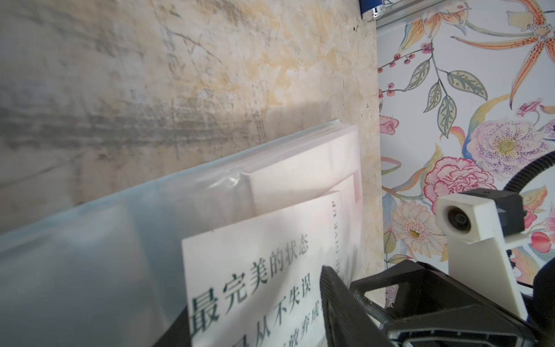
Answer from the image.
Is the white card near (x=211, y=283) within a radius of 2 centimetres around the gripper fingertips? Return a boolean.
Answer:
false
